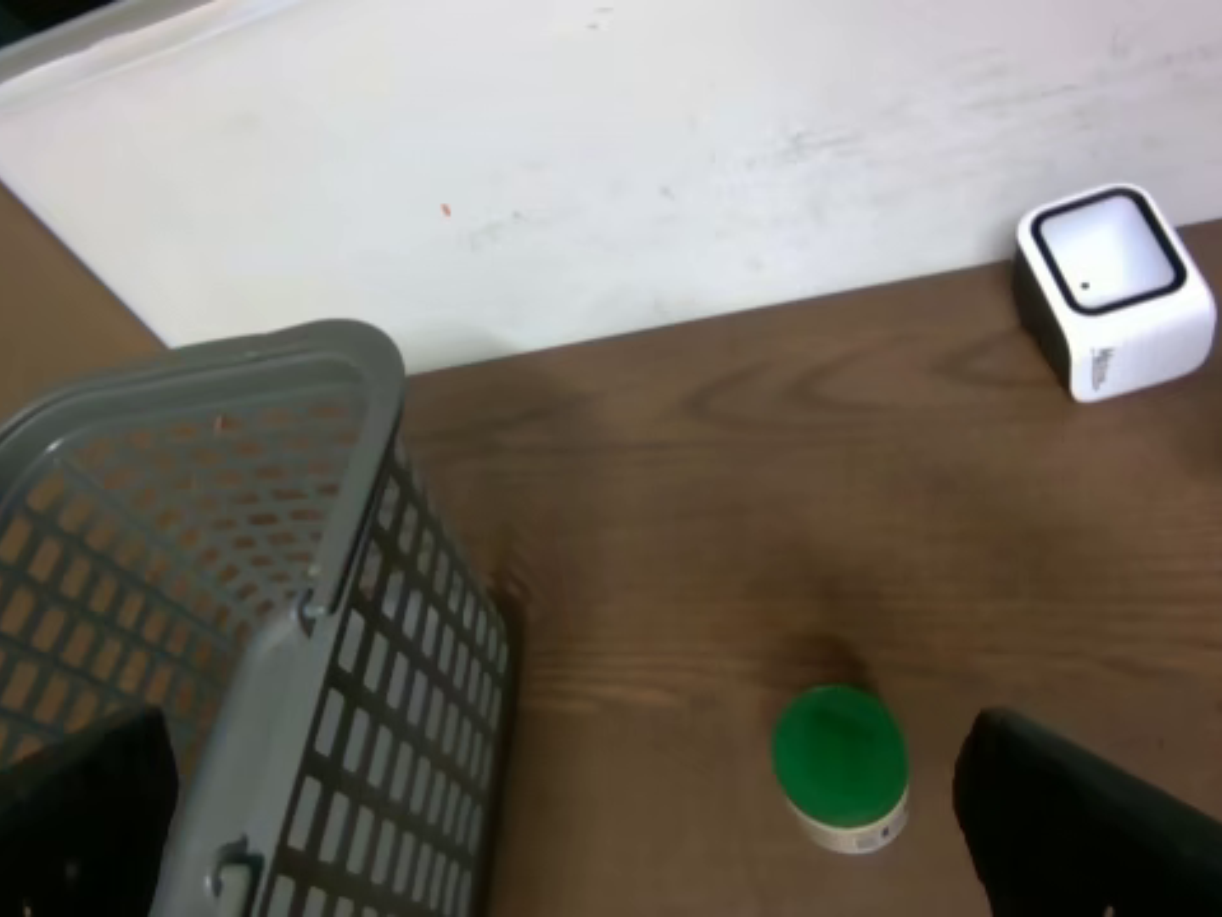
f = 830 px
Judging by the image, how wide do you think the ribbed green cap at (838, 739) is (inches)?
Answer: Close to 2.5 in.
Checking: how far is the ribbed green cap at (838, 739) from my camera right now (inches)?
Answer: Roughly 16.3 in.
